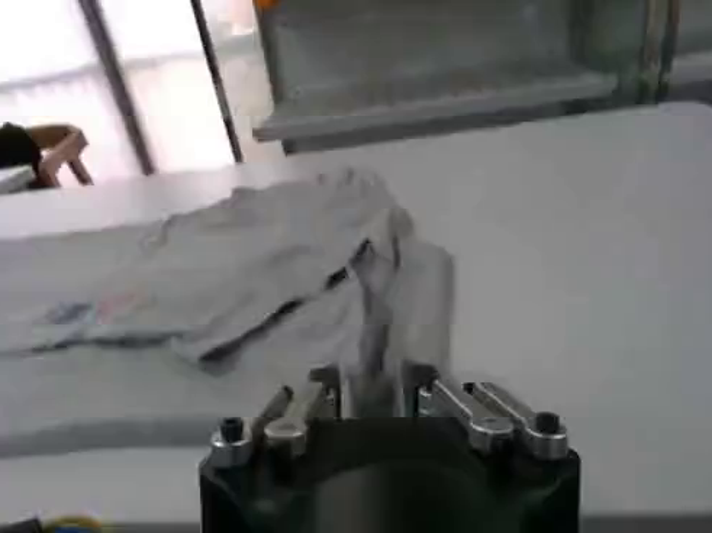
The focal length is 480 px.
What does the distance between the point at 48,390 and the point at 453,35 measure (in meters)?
1.46

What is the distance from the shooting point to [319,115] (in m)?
1.27

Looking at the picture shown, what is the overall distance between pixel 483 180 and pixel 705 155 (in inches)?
8.71

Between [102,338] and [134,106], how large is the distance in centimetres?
183.7

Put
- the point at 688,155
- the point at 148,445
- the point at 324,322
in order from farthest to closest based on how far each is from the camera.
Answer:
1. the point at 688,155
2. the point at 324,322
3. the point at 148,445

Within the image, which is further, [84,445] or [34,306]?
[34,306]

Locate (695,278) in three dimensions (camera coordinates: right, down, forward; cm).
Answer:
(22.2, 0.8, 30.9)

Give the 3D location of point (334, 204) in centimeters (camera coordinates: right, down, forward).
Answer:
(-2.3, -6.5, 51.5)

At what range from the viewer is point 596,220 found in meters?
0.40

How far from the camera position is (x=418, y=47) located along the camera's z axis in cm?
147.1

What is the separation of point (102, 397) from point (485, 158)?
0.48m

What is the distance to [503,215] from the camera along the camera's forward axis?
43.8cm

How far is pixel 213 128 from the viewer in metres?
1.90

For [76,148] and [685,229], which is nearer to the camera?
[685,229]

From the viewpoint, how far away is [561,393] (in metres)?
0.24

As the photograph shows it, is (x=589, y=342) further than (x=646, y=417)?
Yes

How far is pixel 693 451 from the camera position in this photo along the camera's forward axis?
0.666ft

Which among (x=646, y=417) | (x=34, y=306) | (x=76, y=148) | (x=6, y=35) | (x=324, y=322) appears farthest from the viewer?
(x=6, y=35)

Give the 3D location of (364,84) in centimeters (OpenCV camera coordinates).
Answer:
(2.7, -57.1, 151.9)

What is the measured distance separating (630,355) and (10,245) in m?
0.64

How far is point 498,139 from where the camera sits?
2.099 ft

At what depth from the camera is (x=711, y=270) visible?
31.3 cm

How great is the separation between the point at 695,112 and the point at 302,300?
1.903ft
